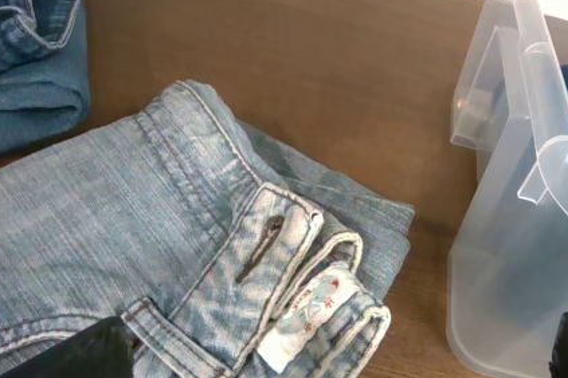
For the container near (561, 249) and the jeans near (0, 18), the object farther from the fingertips of the gripper is the jeans.
To reach the container near (561, 249), the light denim near (108, 229) would have to move horizontally in the image, toward the right.
In image terms, the vertical direction the light denim near (108, 229) must move to reach the jeans near (0, 18) is up.
